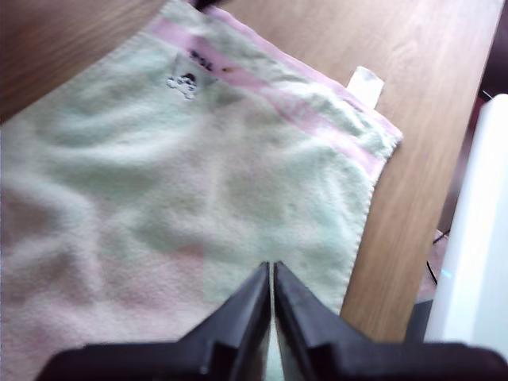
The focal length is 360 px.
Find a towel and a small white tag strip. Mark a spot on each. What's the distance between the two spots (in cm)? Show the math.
Towel: pixel (200, 156), depth ≈ 24.6 cm
Small white tag strip: pixel (366, 86), depth ≈ 33.0 cm
Offset in the image plane ≈ 15.6 cm
Depth offset = 33.0 − 24.6 = 8.4 cm
Straight-line distance = √(offset in the image plane² + depth offset²) = √(15.6² + 8.4²) = 17.7 cm
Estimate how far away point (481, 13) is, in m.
0.45
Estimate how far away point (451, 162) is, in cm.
33.4
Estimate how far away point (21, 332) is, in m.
0.18
